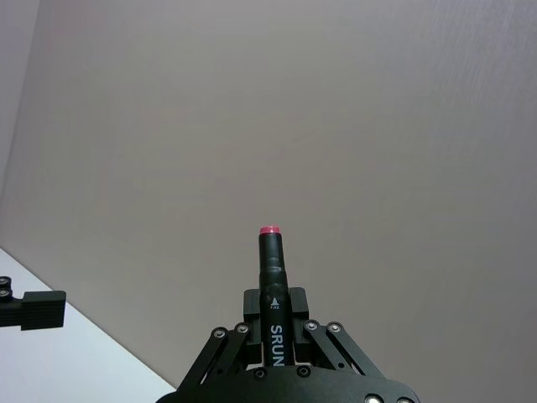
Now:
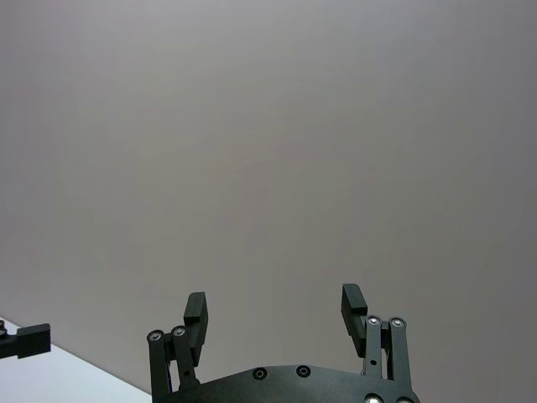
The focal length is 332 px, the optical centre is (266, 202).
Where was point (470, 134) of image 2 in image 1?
out of view
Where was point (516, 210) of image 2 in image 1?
out of view
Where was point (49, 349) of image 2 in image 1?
[61, 324]
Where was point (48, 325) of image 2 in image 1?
[61, 293]
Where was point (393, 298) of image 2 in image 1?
[496, 332]
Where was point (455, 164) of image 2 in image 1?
out of view
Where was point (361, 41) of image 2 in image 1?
out of view
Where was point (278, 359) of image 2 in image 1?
hidden
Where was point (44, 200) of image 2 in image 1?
[83, 149]
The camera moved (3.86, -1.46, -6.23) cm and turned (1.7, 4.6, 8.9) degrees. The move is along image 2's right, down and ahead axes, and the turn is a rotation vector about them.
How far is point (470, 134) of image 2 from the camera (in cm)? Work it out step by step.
Match in image 1: out of view, so can't triangulate
Depth ~ 27.6 cm
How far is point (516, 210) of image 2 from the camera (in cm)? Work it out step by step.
Match in image 1: out of view, so can't triangulate
Depth ~ 26.1 cm
